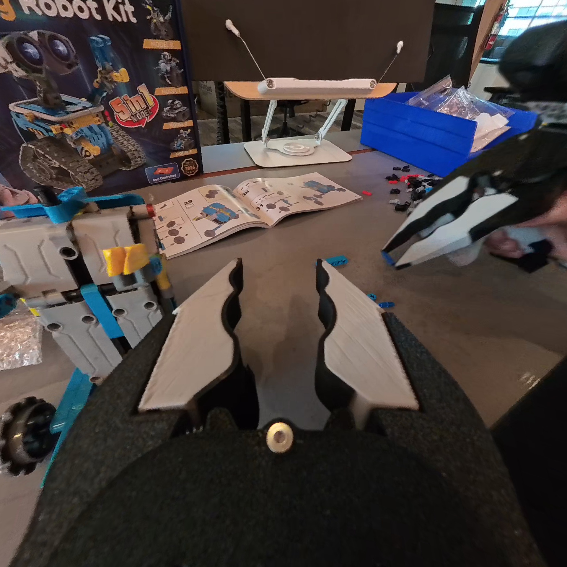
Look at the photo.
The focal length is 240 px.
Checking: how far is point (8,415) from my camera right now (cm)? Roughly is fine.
13 centimeters
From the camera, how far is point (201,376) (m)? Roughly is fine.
0.07 meters
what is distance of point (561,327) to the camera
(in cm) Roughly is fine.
23 centimeters
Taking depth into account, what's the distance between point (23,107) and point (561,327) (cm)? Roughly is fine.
62 centimeters
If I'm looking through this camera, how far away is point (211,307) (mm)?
95 millimeters
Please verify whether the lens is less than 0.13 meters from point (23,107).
nope
